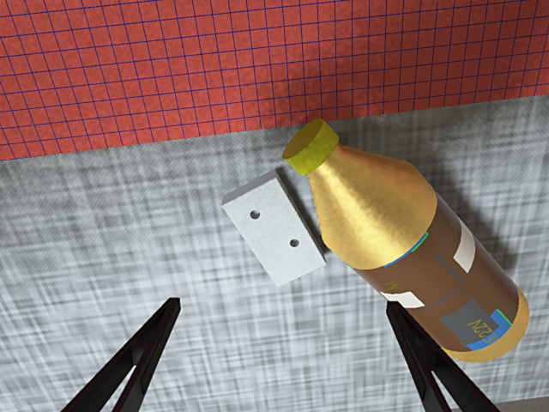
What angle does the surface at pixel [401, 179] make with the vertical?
roughly 31°

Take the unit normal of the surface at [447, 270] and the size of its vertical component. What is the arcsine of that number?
roughly 74°

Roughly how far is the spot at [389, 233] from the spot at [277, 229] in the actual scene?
roughly 8 centimetres

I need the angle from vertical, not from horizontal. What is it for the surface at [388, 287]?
roughly 49°

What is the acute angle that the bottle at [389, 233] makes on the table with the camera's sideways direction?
roughly 46°

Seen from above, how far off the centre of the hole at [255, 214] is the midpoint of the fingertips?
roughly 2 centimetres

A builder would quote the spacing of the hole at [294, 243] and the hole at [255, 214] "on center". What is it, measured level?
roughly 3 centimetres

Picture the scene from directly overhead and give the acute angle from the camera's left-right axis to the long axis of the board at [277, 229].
roughly 62°

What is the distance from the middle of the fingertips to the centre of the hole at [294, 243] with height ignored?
roughly 4 centimetres

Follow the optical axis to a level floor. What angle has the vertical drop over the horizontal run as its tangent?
roughly 64°

